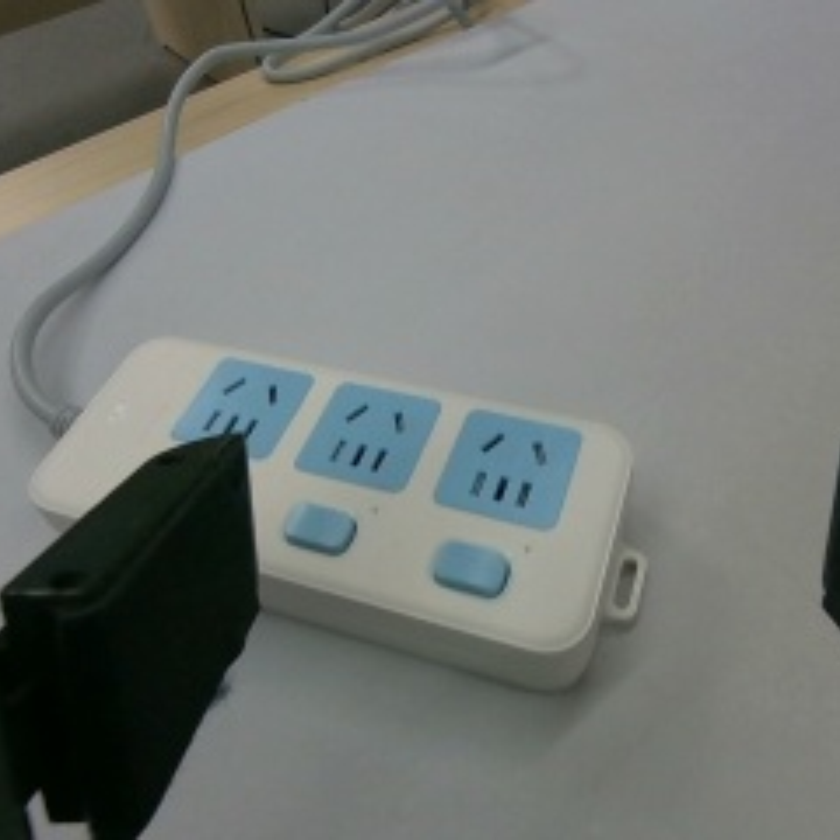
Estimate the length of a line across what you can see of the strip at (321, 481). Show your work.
True size ≈ 17.5 cm
Opposite edges: (89, 410), (641, 579)
Size in pixels = √((641 - 89)² + (579 - 410)²) = 577 px
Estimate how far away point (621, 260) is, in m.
0.312
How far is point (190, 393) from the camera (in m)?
0.236
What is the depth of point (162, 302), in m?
0.311
